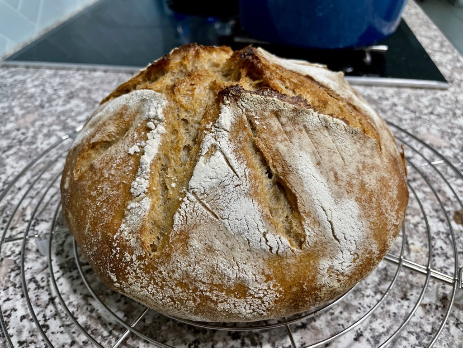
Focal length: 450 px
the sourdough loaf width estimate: 215 mm
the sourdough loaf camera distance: 272 mm
